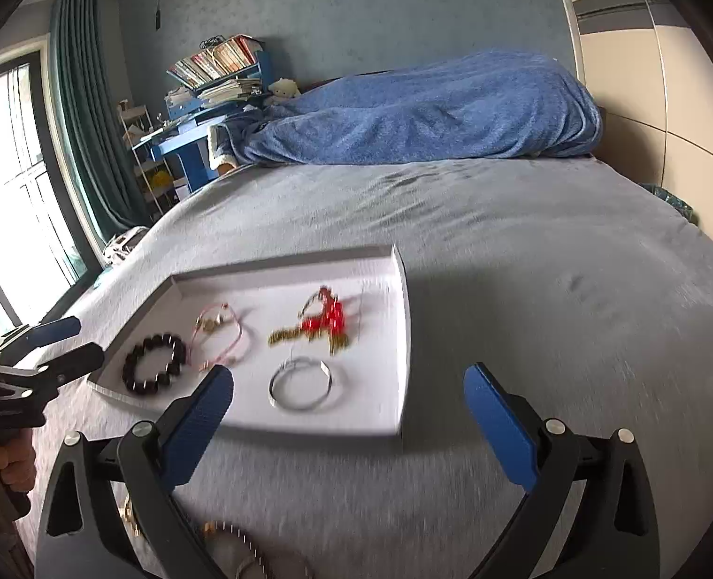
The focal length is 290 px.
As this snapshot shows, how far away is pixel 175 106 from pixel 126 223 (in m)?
0.861

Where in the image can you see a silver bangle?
[301,385]

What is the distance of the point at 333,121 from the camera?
34.23 inches

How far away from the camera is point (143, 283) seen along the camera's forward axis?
1.308 ft

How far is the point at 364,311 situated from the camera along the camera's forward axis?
25.9 centimetres

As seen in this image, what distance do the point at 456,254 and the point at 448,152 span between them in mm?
587

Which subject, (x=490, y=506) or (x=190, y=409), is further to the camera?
(x=490, y=506)

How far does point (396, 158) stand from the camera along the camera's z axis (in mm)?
812

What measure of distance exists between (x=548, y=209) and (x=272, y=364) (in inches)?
18.20

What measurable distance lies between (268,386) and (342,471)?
0.299ft

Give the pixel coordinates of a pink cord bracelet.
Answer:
[220,333]

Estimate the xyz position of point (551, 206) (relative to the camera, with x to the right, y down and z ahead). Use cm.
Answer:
(33.3, -14.0, 39.6)

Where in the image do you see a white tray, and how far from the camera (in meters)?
(387, 403), 0.182 meters

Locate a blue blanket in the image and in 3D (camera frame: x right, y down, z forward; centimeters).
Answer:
(425, 108), at (22.3, -57.5, 77.0)

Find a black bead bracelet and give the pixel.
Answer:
(155, 363)

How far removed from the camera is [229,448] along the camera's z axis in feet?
0.541

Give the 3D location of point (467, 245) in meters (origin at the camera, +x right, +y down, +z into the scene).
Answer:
(0.136, -0.054, 0.335)

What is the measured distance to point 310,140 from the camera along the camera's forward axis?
0.883 m

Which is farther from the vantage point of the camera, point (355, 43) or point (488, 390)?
point (355, 43)

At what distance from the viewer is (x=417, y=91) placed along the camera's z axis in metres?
0.836

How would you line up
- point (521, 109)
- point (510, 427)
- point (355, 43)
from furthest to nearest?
point (355, 43) → point (521, 109) → point (510, 427)

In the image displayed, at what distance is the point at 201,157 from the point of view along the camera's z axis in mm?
1690
